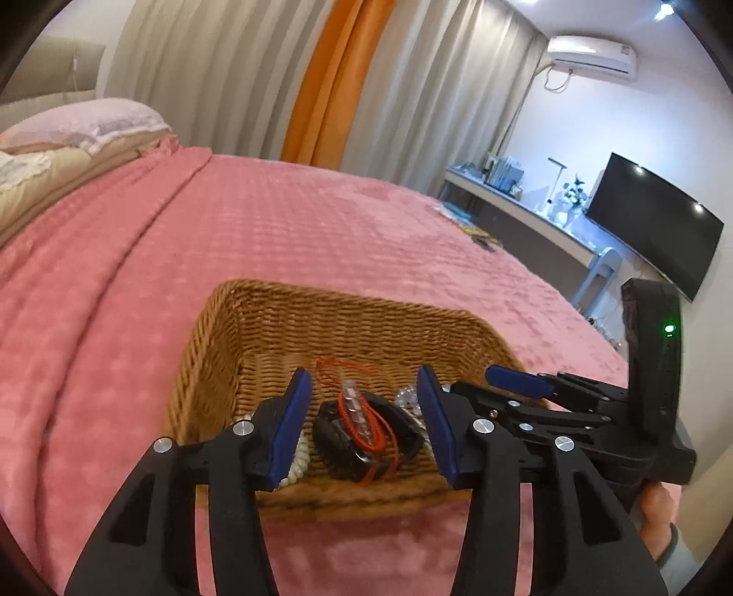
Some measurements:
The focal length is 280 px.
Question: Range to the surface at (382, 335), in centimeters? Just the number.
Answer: 27.7

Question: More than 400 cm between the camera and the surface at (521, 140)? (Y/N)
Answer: N

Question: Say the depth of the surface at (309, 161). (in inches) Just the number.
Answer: 64.9

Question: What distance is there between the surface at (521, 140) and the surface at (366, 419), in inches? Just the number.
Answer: 103.5

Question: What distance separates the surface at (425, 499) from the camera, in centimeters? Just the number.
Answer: 12.3

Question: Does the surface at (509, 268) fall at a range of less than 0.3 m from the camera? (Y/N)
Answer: N

